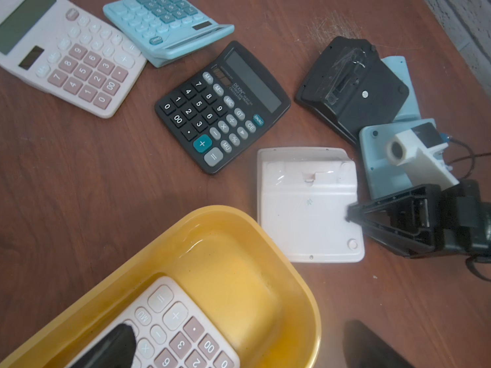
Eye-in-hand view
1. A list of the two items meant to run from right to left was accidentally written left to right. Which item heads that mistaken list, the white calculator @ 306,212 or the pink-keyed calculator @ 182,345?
The pink-keyed calculator
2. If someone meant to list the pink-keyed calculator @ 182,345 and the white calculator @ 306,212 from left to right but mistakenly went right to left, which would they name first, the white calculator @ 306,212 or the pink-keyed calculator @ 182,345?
The white calculator
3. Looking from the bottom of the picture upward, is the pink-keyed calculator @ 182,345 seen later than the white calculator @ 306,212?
No
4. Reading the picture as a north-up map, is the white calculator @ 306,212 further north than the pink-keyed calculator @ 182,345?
Yes
